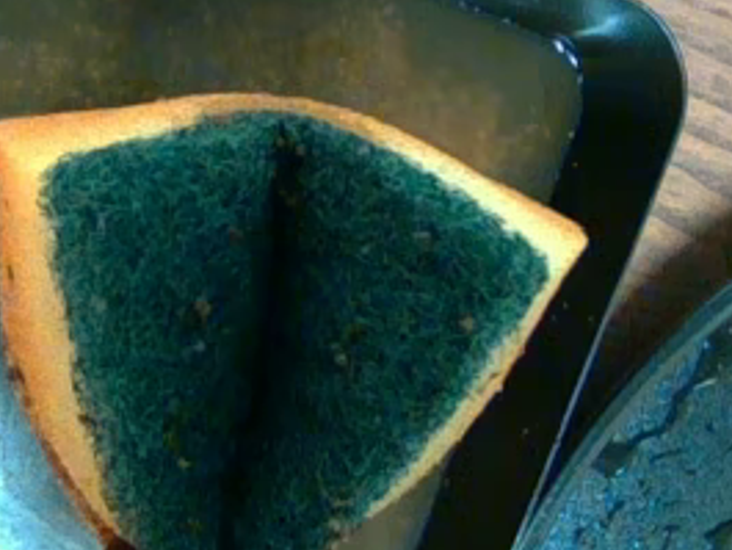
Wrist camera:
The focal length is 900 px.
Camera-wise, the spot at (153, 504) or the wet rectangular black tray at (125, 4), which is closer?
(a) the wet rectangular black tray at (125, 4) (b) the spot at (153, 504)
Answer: b
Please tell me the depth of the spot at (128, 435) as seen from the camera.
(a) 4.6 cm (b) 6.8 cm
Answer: b
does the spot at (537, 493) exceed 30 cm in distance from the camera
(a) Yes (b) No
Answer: b
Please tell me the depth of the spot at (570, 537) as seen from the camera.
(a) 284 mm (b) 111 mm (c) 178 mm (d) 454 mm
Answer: a
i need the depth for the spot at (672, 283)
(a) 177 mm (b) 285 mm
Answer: b
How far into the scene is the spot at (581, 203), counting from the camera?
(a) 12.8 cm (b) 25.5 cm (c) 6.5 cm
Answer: b
